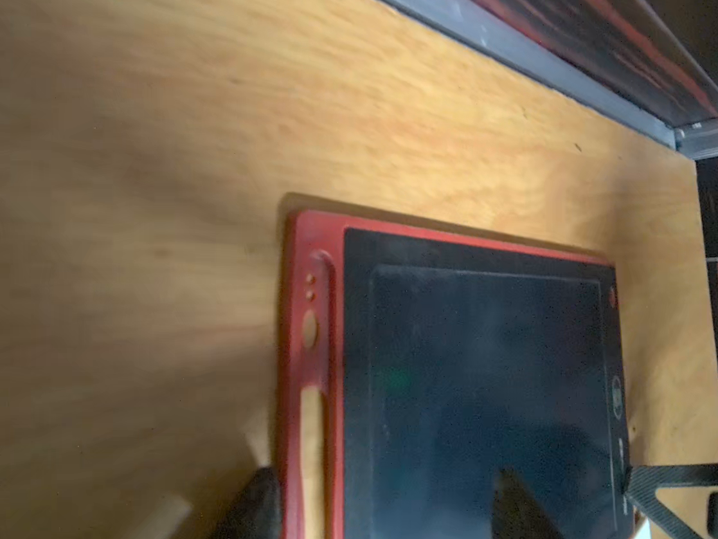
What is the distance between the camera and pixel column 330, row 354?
10.8 cm

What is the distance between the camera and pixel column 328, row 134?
11.6 cm

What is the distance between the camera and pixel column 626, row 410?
26.2 cm

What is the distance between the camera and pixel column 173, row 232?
8.8 cm

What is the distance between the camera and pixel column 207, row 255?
9.2 cm

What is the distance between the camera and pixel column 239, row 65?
10.0 cm

